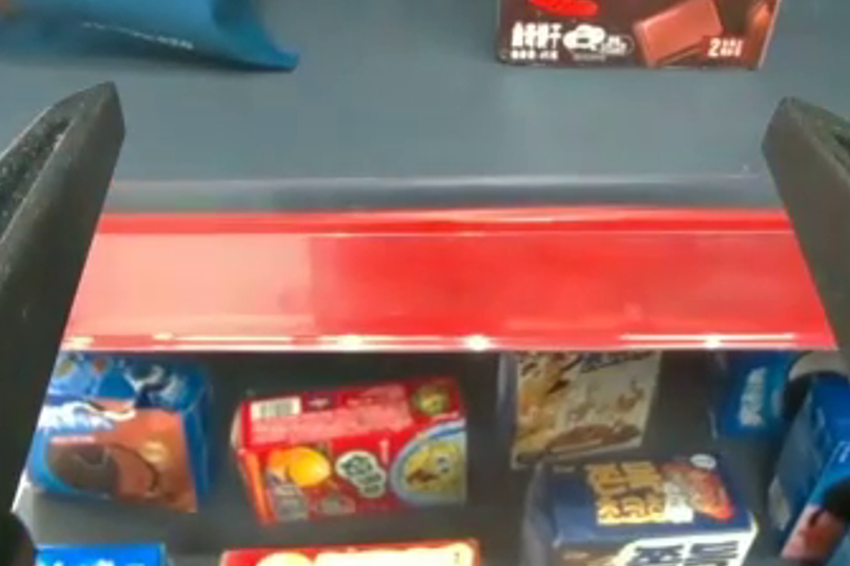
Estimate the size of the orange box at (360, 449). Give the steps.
True size: about 16.1 cm
Opposite edges: (239, 462), (466, 438)
Size in the image = sqrt((466 - 239)^2 + (462 - 438)^2) = 228 px
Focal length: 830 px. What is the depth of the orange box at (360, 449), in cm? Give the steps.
Depth = focal length * true size / size in the image = 830 * 16.1 / 228 = 58.6 cm
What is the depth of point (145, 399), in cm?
58.7
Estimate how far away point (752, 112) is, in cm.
28.2
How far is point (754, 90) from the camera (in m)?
0.293
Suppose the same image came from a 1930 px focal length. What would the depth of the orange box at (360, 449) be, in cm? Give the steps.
Depth = focal length * true size / size in the image = 1930 * 16.1 / 228 = 136.3 cm
